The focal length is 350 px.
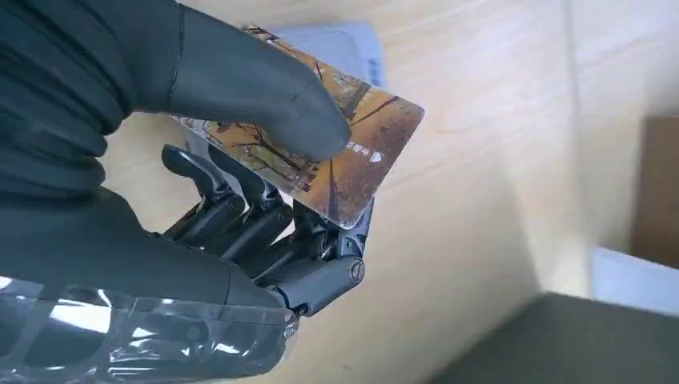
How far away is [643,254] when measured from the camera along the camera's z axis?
44.9cm

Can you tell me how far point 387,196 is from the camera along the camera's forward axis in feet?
0.92

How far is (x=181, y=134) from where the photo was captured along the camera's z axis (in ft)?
0.68
